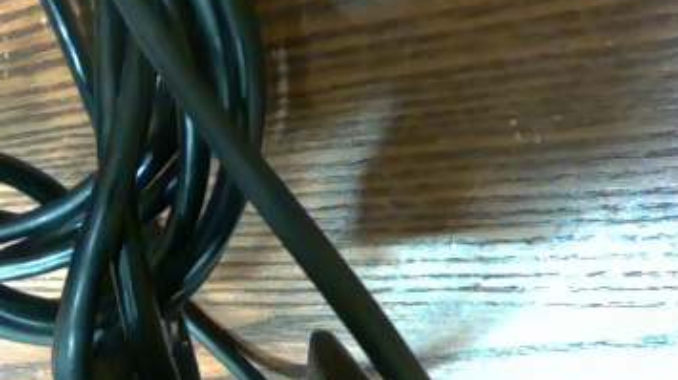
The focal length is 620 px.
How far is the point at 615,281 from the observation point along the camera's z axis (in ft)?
0.35

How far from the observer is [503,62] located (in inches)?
3.66

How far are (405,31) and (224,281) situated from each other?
0.210ft

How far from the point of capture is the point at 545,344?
115 mm

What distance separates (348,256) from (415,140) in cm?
2.7

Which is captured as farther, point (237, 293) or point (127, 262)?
point (237, 293)

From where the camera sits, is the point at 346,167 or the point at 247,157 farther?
the point at 346,167

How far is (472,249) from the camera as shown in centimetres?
10.9

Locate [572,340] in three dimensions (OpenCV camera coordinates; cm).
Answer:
(3.8, 2.5, 11.3)

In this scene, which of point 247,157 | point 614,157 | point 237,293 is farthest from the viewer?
point 237,293

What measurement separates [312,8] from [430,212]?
0.04 meters

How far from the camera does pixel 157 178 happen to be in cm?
9.7

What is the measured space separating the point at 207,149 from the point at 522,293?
58 millimetres

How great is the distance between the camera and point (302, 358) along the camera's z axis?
0.13m

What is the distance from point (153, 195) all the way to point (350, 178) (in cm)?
3.4

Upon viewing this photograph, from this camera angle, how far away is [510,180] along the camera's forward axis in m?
0.10

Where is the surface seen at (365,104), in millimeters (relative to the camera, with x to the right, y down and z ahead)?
(4, -14, 101)

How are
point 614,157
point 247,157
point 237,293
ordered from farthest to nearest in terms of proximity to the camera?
point 237,293
point 614,157
point 247,157

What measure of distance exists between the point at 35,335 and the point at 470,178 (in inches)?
3.14

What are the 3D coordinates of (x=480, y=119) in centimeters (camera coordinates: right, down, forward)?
(2.1, -1.1, 9.8)

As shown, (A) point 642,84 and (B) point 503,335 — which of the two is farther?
(B) point 503,335

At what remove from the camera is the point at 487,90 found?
0.10 meters

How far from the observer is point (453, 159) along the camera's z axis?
0.336 feet
